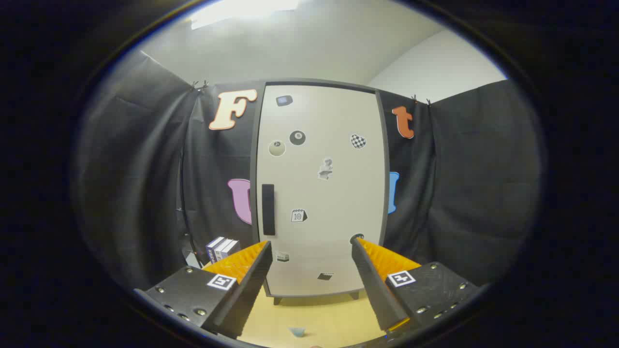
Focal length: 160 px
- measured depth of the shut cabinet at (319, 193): 16.1 inches
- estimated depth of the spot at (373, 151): 16.8 inches
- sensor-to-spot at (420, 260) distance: 33.5 inches
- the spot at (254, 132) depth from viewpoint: 15.3 inches
